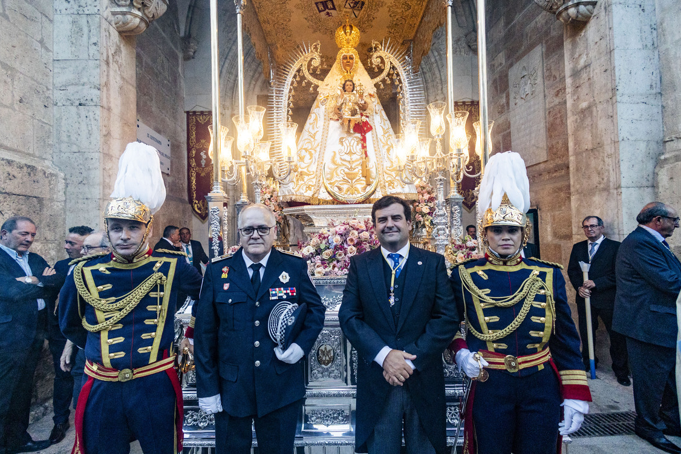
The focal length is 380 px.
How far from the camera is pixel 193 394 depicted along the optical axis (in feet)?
9.70

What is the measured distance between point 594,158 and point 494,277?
11.4 feet

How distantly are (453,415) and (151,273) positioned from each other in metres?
2.37

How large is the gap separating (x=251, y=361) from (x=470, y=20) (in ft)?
27.5

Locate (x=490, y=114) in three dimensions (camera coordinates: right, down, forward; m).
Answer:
(2.95, -2.21, 7.54)

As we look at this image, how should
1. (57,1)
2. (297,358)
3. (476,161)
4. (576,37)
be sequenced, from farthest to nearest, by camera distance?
(476,161)
(576,37)
(57,1)
(297,358)

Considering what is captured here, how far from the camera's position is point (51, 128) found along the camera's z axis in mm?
3937

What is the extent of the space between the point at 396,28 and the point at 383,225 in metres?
5.27

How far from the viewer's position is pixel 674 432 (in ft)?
10.1

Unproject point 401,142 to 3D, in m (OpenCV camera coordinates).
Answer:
(0.72, -1.00, 4.51)

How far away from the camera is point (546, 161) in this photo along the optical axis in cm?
588

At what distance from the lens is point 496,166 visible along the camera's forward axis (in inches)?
84.3

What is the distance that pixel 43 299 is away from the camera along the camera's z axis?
10.2 feet

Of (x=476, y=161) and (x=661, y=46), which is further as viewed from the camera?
(x=476, y=161)

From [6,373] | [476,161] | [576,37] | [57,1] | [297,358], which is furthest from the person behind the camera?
[476,161]

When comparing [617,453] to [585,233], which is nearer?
[617,453]

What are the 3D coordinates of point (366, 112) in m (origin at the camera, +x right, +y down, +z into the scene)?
(0.32, -1.39, 4.65)

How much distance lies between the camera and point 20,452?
2908mm

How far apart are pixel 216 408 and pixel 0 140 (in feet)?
10.6

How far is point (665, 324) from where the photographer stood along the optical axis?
115 inches

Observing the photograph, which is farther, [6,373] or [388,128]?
[388,128]

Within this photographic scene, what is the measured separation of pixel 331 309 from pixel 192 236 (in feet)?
18.2

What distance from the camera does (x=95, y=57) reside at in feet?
13.1
